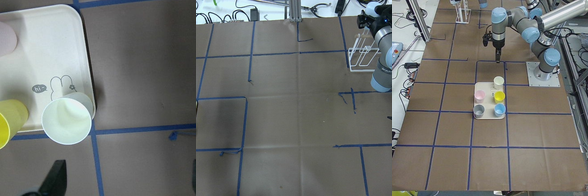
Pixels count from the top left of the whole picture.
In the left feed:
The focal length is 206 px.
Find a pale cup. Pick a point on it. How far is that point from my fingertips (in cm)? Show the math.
Where the fingertips would meet: at (131, 163), depth ≈ 16.0 cm
Pale cup: at (68, 120), depth ≈ 38.0 cm
Forward = object depth - fingertip depth = 38.0 - 16.0 = 22.0 cm
Right of the fingertips ≈ -10.0 cm
Down from the fingertips ≈ 0.1 cm
Straight-line distance = √(forward² + right² + down²) = √(22.0² + (-10.0)² + 0.1²) = 24.2 cm
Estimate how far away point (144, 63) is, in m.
0.37
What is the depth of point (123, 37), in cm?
36.1
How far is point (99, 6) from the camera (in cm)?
35.1
